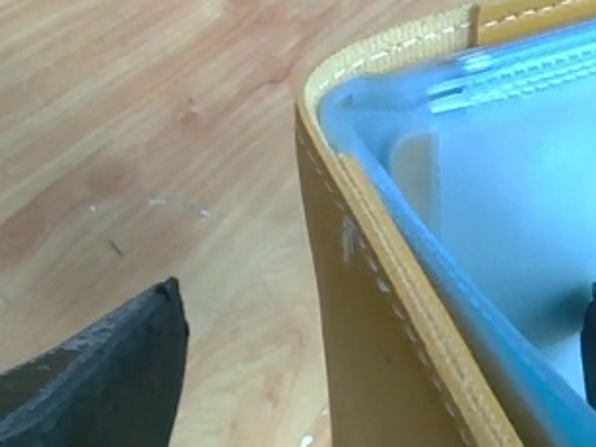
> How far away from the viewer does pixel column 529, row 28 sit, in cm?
Its depth is about 11.0 centimeters.
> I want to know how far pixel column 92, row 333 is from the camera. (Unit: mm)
That's 121 millimeters.
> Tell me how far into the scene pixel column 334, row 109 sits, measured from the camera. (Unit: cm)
10.6 centimeters.
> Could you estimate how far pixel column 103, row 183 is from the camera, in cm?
32.4 centimeters, roughly.
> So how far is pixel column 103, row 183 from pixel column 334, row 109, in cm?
About 23.1 centimeters, straight-line.
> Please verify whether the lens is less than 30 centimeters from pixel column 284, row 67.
no
